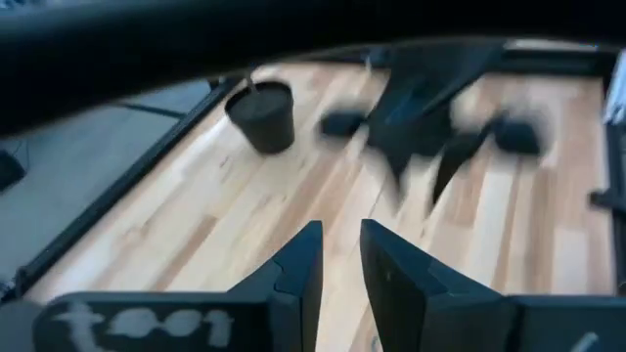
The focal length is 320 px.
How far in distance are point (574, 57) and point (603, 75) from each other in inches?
2.54

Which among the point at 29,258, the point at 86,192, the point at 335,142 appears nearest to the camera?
the point at 335,142

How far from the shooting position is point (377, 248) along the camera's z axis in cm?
8.5

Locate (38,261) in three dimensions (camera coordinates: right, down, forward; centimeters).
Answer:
(-44.6, 13.3, 50.6)

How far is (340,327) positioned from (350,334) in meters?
0.014

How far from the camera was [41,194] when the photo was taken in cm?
217.0

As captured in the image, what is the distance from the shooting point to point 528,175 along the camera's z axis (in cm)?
44.9

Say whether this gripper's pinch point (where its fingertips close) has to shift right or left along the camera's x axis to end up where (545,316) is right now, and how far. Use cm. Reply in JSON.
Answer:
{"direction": "right", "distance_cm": 1.6}

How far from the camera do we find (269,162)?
1.900ft

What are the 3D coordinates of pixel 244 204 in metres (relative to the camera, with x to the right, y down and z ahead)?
(-0.117, 0.042, 0.522)

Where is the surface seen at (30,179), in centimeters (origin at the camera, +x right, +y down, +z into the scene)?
(-210.6, 0.2, 231.9)

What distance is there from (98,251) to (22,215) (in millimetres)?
2197

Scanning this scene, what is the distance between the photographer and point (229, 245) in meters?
0.472

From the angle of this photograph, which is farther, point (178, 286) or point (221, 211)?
point (221, 211)

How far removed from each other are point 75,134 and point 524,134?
10.711 ft

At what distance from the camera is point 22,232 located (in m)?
1.941

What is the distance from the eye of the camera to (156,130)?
2417mm

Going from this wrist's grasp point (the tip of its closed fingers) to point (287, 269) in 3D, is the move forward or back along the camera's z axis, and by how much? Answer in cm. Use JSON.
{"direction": "back", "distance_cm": 4.0}

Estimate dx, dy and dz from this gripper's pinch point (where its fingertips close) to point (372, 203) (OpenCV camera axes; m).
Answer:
(0.075, 0.018, 0.362)

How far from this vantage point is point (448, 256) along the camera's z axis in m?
0.393

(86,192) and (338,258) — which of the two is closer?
(338,258)

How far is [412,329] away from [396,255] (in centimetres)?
1.7

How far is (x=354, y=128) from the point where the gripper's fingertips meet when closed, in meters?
0.199

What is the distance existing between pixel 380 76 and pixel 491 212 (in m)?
0.400

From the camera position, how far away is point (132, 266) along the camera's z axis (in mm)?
481

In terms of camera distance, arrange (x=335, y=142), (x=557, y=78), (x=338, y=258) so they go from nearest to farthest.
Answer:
(x=335, y=142) → (x=338, y=258) → (x=557, y=78)

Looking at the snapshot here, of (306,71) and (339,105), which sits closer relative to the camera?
(339,105)
